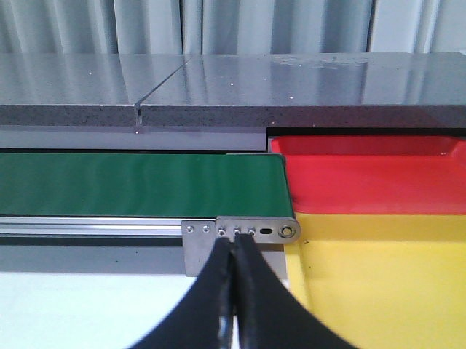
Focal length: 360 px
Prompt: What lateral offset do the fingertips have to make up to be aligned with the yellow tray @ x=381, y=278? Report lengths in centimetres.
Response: 14.5 cm to the right

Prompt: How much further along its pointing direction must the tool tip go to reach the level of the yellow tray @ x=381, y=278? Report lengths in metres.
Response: 0.200 m

